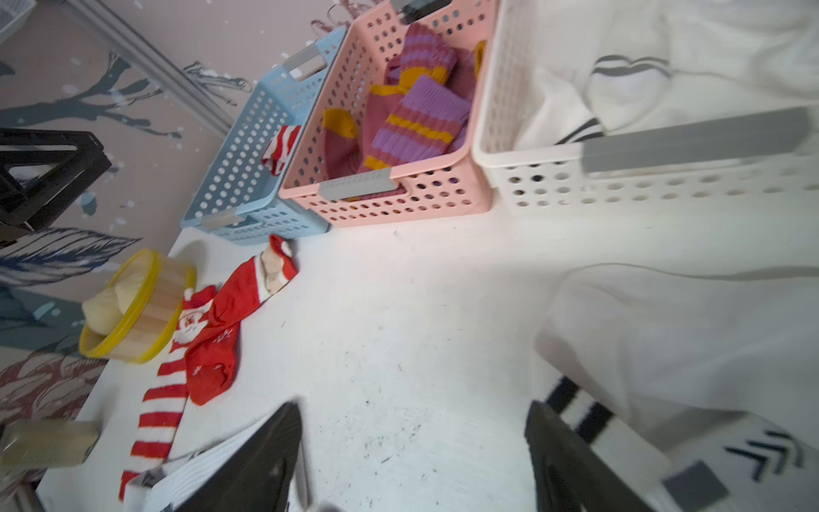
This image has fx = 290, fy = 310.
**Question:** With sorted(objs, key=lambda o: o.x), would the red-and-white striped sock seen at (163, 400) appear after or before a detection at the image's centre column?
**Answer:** Before.

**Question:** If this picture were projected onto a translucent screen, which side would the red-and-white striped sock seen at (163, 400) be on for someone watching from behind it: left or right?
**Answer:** Right.

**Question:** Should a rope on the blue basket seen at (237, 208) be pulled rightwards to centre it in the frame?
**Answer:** Yes.

